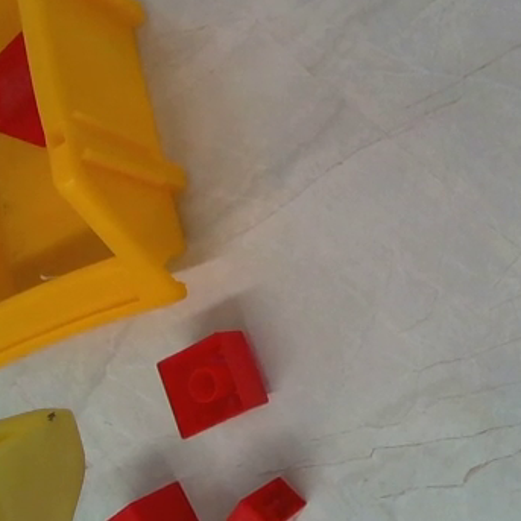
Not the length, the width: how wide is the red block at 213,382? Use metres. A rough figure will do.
It's about 0.04 metres across.
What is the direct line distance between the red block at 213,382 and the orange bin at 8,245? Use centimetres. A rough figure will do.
It's about 14 centimetres.
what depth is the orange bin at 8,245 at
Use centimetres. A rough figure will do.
Somewhere near 30 centimetres.
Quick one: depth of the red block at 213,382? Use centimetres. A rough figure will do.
About 23 centimetres.
